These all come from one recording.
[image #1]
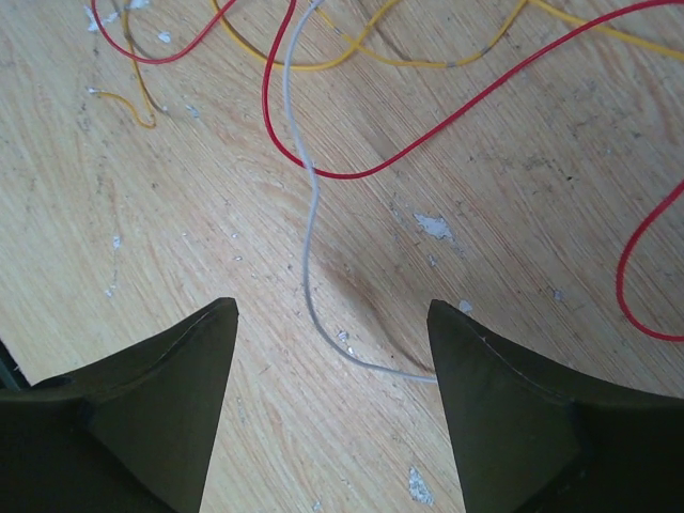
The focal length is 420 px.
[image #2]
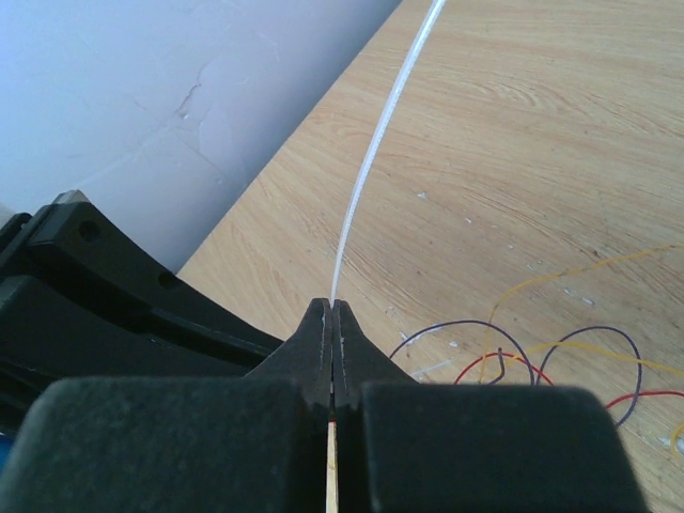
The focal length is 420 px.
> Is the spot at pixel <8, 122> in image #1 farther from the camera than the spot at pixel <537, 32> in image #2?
nope
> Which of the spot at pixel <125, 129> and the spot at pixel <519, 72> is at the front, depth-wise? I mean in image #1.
spot at pixel <519, 72>
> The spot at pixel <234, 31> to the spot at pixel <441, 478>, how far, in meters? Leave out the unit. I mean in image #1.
0.221
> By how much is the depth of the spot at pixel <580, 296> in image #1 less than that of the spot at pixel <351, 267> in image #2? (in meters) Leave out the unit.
0.312
